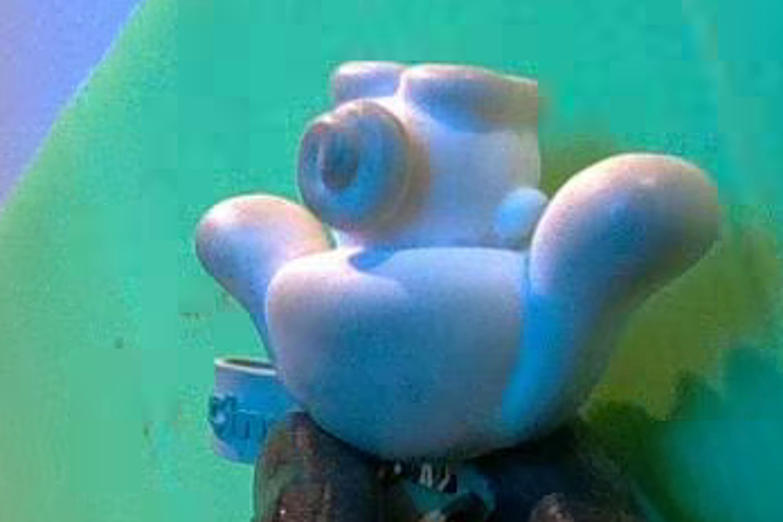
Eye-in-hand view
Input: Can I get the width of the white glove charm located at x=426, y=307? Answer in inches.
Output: Roughly 1.4 inches.
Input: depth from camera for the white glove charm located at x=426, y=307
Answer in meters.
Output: I'd say 0.083 meters.
